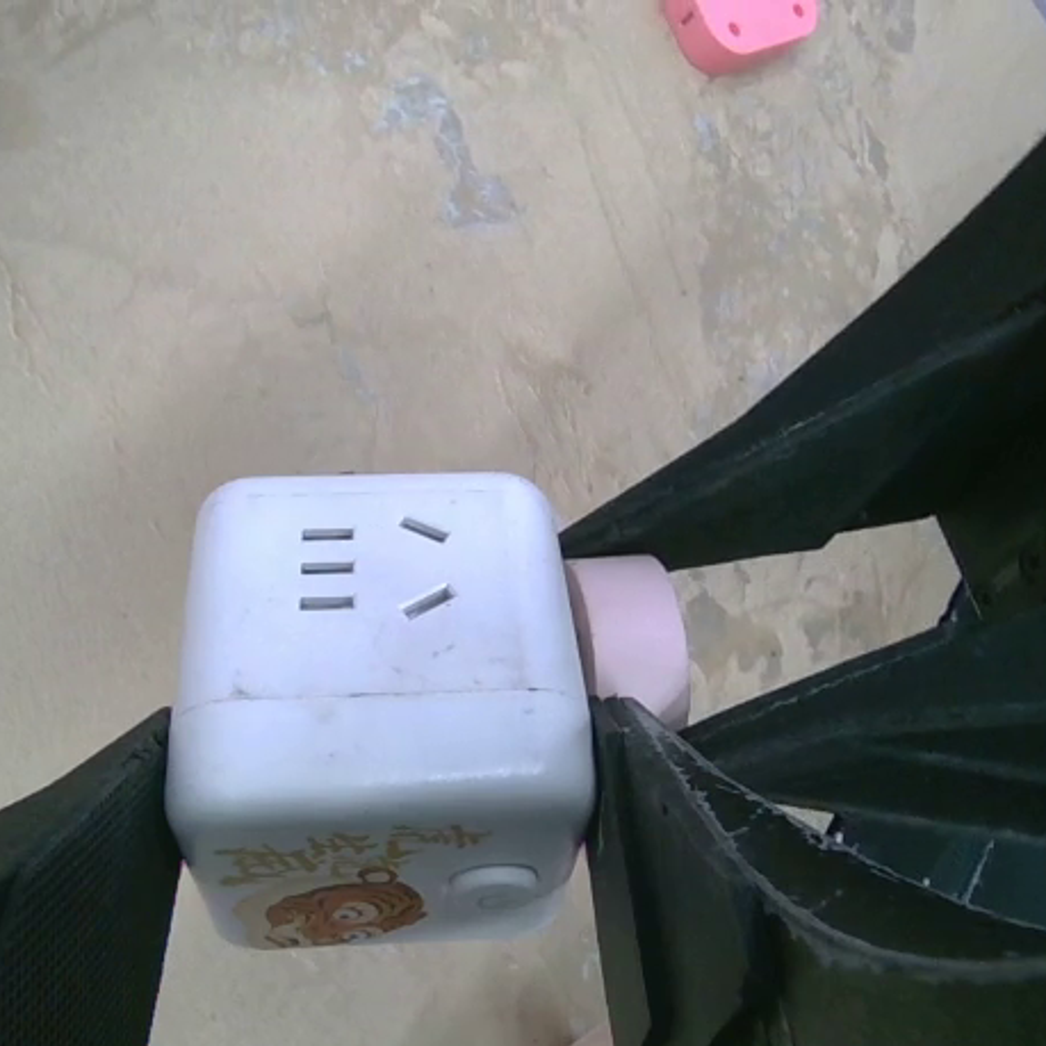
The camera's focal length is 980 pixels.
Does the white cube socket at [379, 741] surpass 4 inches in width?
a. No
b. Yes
a. No

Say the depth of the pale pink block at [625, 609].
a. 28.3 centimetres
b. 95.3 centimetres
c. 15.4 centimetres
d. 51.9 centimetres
c. 15.4 centimetres

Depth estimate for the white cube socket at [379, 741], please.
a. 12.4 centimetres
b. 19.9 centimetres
a. 12.4 centimetres

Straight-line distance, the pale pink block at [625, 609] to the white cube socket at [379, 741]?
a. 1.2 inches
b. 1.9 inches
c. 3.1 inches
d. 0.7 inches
b. 1.9 inches

